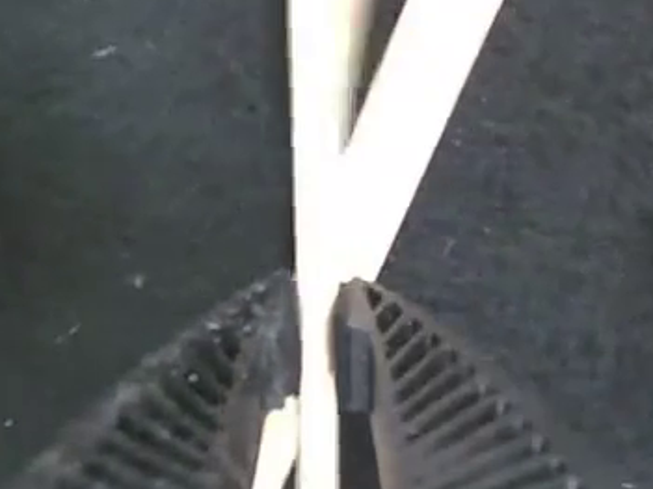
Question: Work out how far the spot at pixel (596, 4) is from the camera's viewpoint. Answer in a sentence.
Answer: Seen from the camera, the spot at pixel (596, 4) lies at a depth of 11 centimetres.

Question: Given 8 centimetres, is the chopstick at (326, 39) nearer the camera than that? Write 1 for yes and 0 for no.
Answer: 0

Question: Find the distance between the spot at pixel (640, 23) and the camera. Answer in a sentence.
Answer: The distance between the lens and the spot at pixel (640, 23) is 11 centimetres.

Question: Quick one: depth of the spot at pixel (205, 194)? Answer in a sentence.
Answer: The camera's distance to the spot at pixel (205, 194) comes out to 12 centimetres.

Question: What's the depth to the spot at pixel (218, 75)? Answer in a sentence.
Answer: The spot at pixel (218, 75) appears at a camera distance of 12 centimetres.

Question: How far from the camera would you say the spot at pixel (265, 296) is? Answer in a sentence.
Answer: The spot at pixel (265, 296) appears at a camera distance of 12 centimetres.

